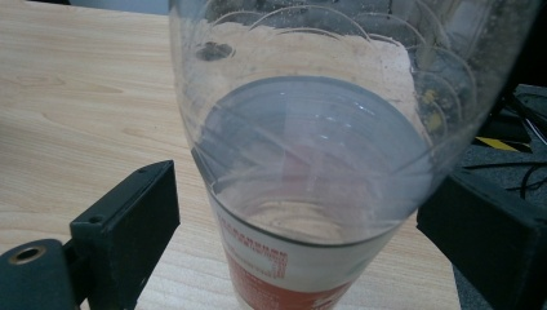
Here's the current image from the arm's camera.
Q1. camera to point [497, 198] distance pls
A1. About 0.070 m from the camera.

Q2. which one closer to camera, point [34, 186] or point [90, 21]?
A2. Point [34, 186], it seems.

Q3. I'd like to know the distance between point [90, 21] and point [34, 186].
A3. Around 0.305 m, point to point.

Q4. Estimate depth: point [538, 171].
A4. Approximately 0.930 m.

